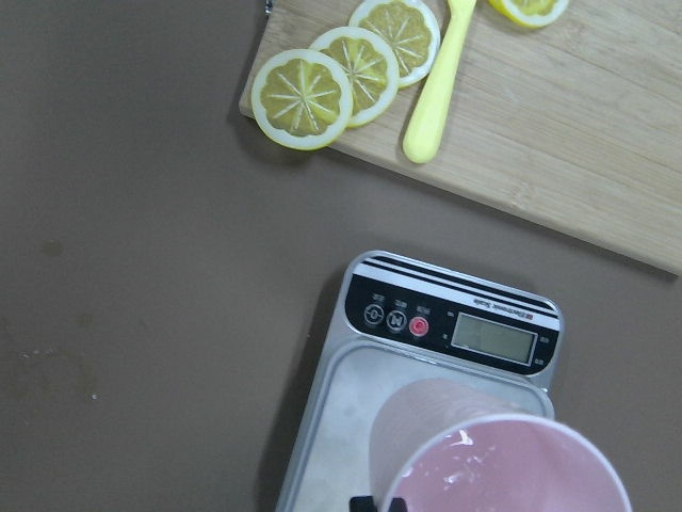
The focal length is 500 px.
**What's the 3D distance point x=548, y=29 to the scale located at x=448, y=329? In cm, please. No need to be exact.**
22 centimetres

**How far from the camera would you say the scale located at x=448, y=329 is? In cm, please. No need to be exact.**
31 centimetres

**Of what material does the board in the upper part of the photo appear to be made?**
The board appears to be made of wood or bamboo.

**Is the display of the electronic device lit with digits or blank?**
The display appears to be blank.

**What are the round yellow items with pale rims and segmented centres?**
They appear to be slices of lemon.

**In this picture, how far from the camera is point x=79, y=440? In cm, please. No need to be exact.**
31 centimetres

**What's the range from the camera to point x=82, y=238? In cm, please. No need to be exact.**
32 centimetres

